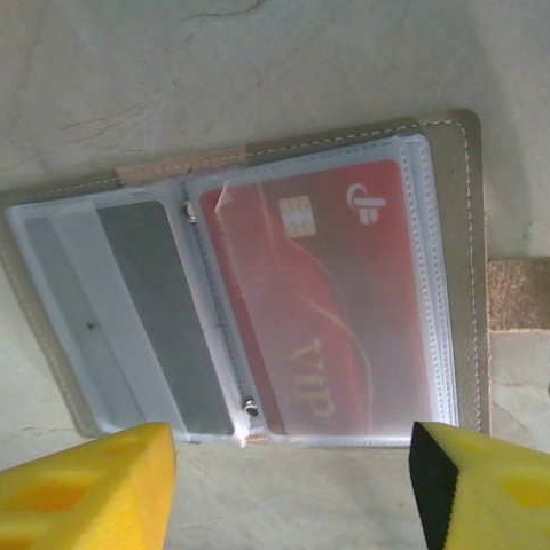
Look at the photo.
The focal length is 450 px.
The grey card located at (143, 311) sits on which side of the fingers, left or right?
left

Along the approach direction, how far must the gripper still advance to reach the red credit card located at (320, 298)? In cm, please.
4.5

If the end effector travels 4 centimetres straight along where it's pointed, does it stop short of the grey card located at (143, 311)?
Yes.

